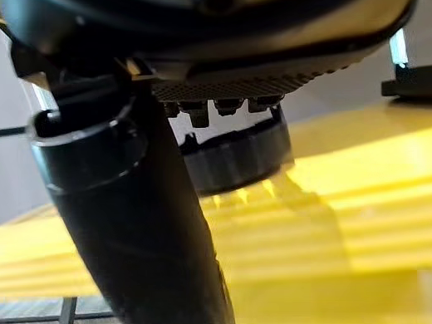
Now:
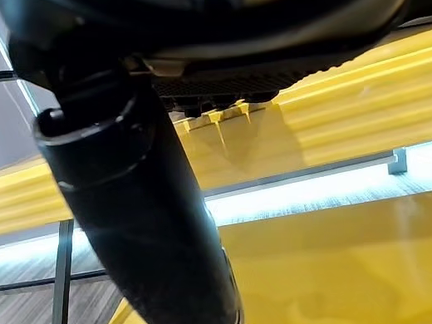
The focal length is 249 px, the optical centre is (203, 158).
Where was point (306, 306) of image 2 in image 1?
out of view
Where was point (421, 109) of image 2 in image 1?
[430, 234]
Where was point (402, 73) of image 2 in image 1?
[407, 198]
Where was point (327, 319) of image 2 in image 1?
out of view
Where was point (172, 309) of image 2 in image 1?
on the gripper
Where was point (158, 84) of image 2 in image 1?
on the gripper
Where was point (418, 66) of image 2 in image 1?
[424, 192]
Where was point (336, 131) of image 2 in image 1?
[341, 246]
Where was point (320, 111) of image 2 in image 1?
[323, 225]
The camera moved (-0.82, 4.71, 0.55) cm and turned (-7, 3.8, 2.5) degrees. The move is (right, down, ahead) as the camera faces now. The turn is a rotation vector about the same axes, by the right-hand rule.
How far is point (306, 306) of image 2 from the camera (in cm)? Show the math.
In image 1: out of view, so can't triangulate
Estimated depth ≈ 39.0 cm
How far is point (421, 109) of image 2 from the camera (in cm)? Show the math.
In image 1: (430, 234)
Lens distortion: small
Without the rotation = (430, 234) rotated by (7, -3.8, -2.5) degrees = (398, 190)
Parallax in y = 190 − 109 = 81 px
Pixels from centre = 190 − 158 = 32 px
Depth = (focal length × move down − pixels from centre × move ahead) ÷ parallax = (249 × 4.71 − 32 × 0.55) ÷ 81 = (1172.79 − 17.6) ÷ 81 = 1155.19 ÷ 81 = 14.3 cm
